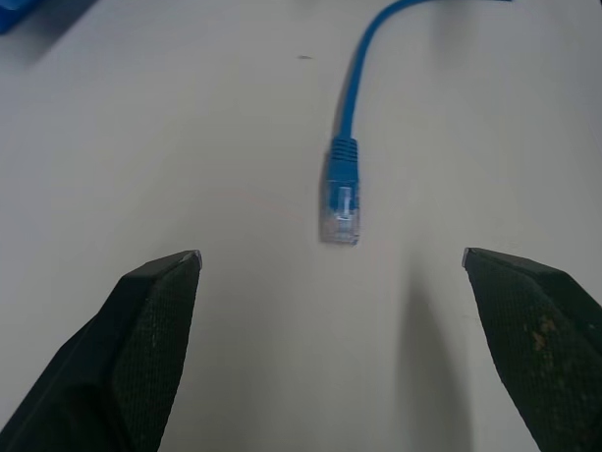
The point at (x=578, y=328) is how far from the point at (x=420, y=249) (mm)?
75 millimeters
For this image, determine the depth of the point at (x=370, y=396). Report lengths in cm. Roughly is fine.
11 centimeters.
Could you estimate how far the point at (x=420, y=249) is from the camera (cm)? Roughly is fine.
Close to 14 centimeters.
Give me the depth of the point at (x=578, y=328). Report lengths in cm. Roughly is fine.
Looks like 6 centimeters.
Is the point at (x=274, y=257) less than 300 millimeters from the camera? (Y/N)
Y
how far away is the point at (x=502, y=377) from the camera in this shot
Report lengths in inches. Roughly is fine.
I'd say 3 inches.
